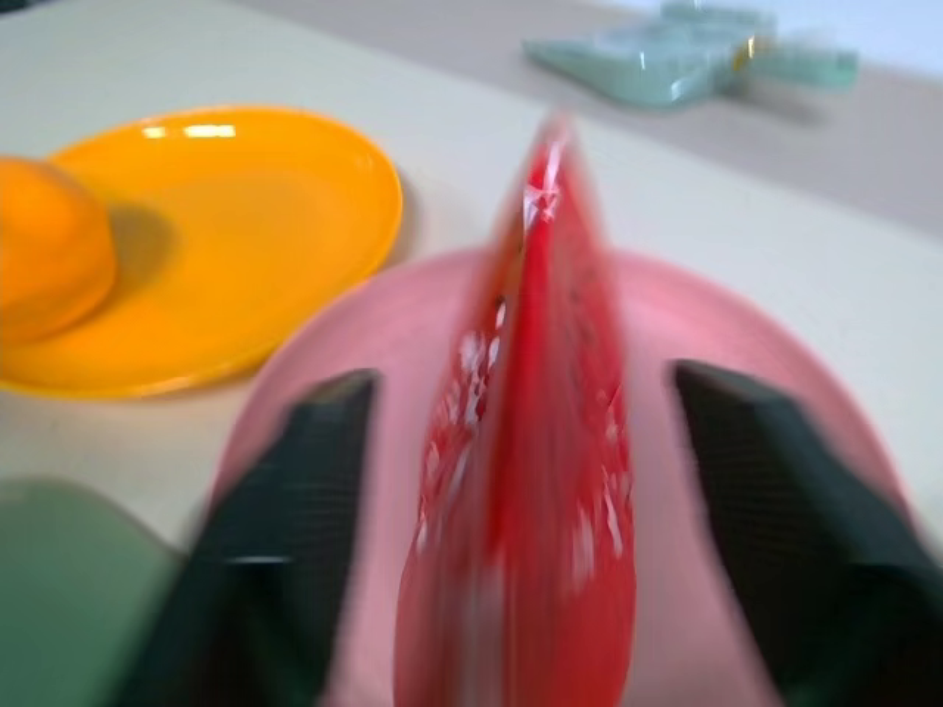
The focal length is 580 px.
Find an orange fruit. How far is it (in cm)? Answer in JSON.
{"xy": [46, 246], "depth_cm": 21.1}
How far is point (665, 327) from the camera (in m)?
0.224
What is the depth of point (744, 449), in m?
0.078
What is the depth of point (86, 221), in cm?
22.2
